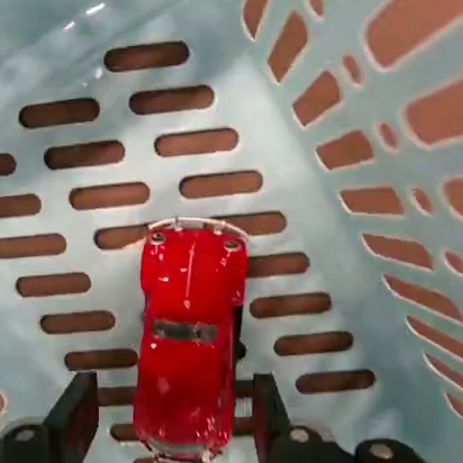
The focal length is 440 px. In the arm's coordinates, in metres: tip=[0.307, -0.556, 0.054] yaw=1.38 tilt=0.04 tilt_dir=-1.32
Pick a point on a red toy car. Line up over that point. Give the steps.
Red toy car: at (188, 342)
Going straight down, the gripper lands at: (179, 378)
Offset right in the picture ≈ 0.002 m
Offset up in the picture ≈ 0.014 m
Picture right, in the arm's axes = (cos(yaw), sin(yaw)) = (cos(1.38), sin(1.38)) = (0.190, 0.982)
Picture up, in the arm's axes = (-sin(yaw), cos(yaw)) = (-0.982, 0.190)
Move = offset right × picture right + offset up × picture up = 0.002 × (0.190, 0.982) + 0.014 × (-0.982, 0.190) = (-0.013, 0.005) m
New position = tip + move = (0.307, -0.556) + (-0.013, 0.005) = (0.294, -0.551) m
Length of the move = √((-0.013)² + 0.005²) = 0.014 m
Lined up before the move (within 0.02 m)? 0.014 < 0.02, so yes
